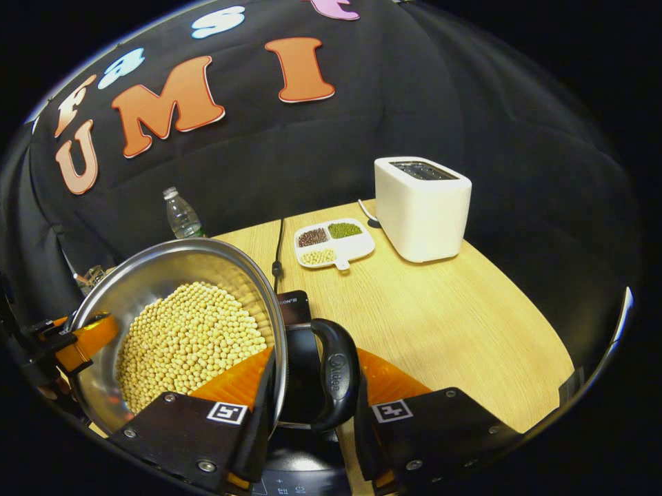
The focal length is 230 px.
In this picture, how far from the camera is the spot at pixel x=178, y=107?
Estimated at 0.359 m.
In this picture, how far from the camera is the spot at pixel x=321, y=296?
Estimated at 0.332 m.
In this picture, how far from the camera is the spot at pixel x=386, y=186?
Estimated at 0.378 m.
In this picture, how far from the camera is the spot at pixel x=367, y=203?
Estimated at 0.592 m.
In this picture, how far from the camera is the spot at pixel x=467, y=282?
Estimated at 0.298 m.
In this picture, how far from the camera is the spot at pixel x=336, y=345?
Estimated at 0.110 m.
